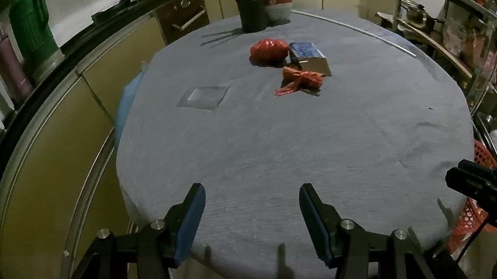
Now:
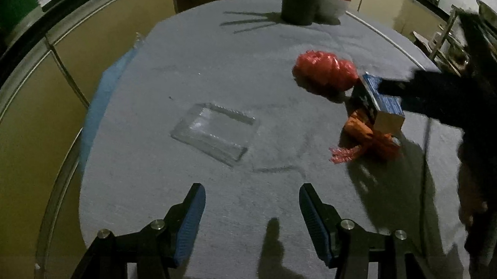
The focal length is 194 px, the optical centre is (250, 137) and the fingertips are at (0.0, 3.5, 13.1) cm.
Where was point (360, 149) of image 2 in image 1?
[294, 84]
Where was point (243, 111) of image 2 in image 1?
[218, 84]
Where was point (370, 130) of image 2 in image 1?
[297, 70]
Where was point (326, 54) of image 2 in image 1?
[265, 40]
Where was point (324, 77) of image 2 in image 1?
[265, 54]
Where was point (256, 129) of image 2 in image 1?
[226, 90]
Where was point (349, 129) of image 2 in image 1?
[284, 74]
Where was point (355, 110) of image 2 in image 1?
[289, 66]
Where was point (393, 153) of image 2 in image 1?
[317, 81]
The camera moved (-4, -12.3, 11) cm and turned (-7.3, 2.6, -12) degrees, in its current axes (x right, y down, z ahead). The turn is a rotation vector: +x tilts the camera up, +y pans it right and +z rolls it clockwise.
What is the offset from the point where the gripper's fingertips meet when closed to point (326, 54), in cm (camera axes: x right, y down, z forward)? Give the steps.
In image 1: (265, 40)
Lens distortion: too large to triangulate
Depth ≈ 22.0 cm
Right of the camera ≈ 9.8 cm
Down from the camera ≈ -10.7 cm
From the fingertips = (right, down, depth) − fingertips = (9.8, -10.7, 22.0) − (0.0, 3.5, 13.1) = (9.8, -14.2, 8.9) cm
Is that point where the fingertips would close? no
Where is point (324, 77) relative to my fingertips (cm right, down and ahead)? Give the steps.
In image 1: (265, 54)
Lens distortion: too large to triangulate
Depth ≈ 22.4 cm
Right of the camera ≈ 9.3 cm
Down from the camera ≈ -7.5 cm
From the fingertips = (right, down, depth) − fingertips = (9.3, -7.5, 22.4) − (0.0, 3.5, 13.1) = (9.3, -11.0, 9.3) cm
Is that point where the fingertips would close? no
